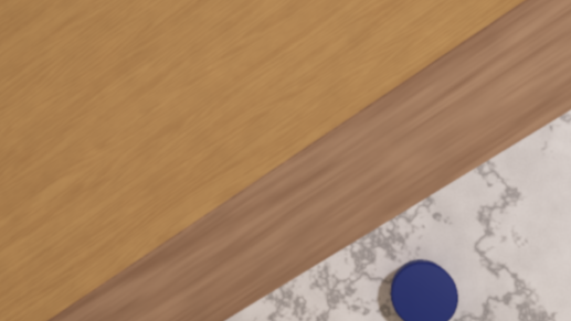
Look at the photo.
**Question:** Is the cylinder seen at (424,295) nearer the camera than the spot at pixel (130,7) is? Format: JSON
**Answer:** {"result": true}

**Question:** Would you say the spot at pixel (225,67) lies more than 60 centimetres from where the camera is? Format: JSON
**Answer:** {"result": true}

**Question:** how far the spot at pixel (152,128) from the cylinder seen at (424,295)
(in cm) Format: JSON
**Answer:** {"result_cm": 93.8}

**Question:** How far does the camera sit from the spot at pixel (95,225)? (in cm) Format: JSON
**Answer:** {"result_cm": 113.4}

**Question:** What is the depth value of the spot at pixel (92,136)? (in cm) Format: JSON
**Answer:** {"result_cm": 116.7}

